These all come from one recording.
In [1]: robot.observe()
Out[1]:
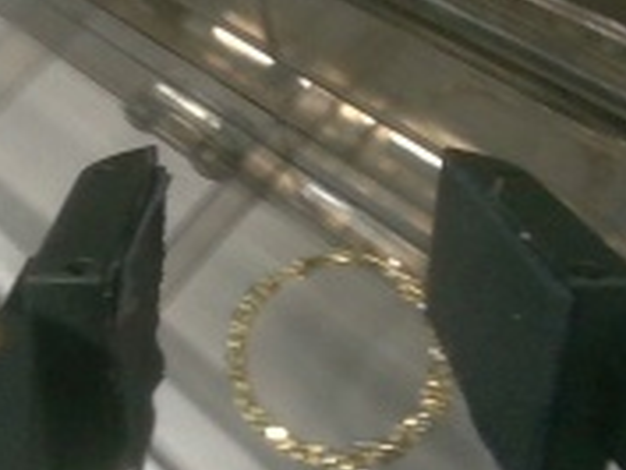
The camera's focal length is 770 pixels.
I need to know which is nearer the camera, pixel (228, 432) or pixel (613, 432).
pixel (613, 432)
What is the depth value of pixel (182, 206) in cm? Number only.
21.4
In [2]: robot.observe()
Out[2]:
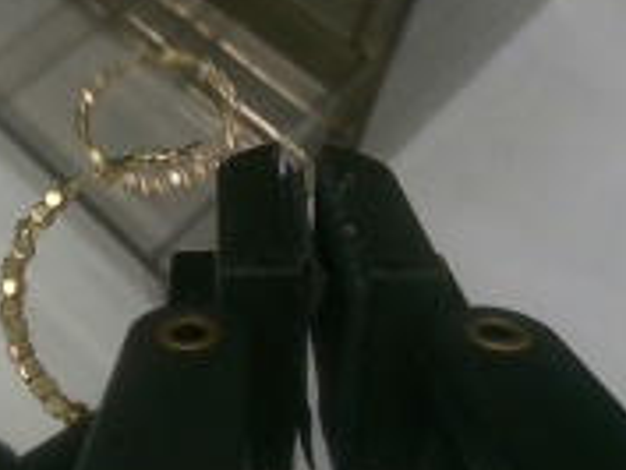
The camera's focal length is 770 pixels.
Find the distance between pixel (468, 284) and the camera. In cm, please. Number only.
23.7
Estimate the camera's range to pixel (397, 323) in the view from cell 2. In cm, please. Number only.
7.7
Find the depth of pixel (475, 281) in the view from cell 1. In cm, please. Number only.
8.8
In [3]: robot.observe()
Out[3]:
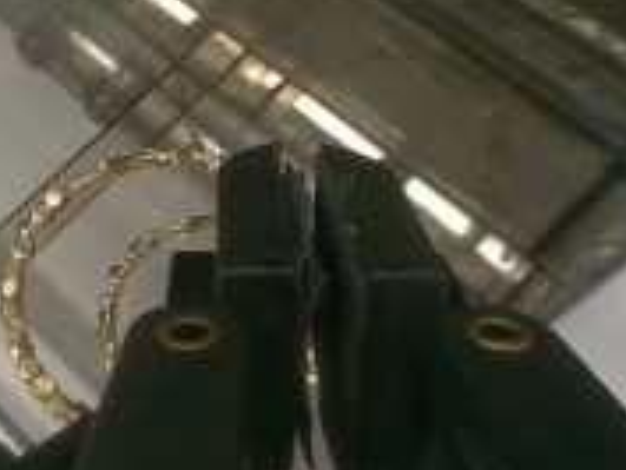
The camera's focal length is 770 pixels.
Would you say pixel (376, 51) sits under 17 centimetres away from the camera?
Yep.
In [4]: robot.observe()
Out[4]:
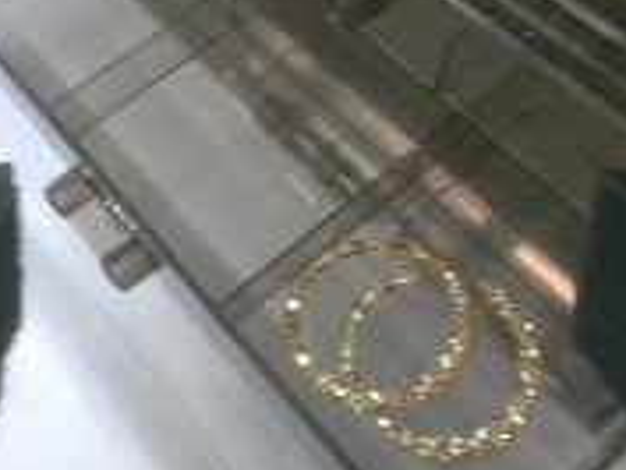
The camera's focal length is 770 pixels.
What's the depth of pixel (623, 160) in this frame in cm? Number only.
14.7
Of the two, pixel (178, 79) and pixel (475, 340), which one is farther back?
pixel (178, 79)
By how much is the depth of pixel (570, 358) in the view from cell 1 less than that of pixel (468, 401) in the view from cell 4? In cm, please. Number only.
14.3
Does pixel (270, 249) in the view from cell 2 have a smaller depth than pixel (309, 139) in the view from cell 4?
Yep.
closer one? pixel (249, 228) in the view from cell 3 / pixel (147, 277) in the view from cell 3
pixel (249, 228) in the view from cell 3
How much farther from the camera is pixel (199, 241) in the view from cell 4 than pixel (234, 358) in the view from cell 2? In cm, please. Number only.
16.4
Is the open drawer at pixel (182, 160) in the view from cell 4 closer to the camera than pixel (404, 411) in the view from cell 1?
Nope.
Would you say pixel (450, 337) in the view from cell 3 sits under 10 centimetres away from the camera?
Yep.
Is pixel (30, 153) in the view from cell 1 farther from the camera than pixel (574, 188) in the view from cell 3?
Yep.
